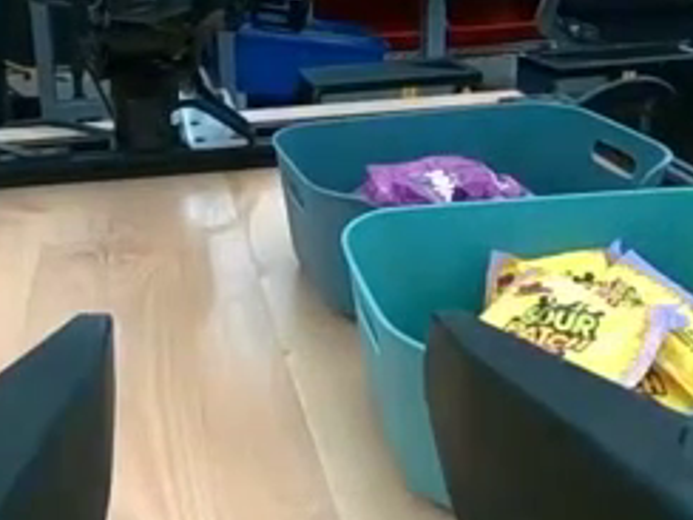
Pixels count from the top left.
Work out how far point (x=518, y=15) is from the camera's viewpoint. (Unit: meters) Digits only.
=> 3.51
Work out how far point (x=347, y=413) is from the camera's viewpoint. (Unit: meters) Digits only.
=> 0.44
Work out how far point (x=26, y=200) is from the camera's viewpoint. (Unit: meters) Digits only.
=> 0.69
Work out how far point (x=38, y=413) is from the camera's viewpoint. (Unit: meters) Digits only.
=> 0.08
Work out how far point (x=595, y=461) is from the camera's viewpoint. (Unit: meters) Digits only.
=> 0.08
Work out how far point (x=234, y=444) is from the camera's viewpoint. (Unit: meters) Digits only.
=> 0.41
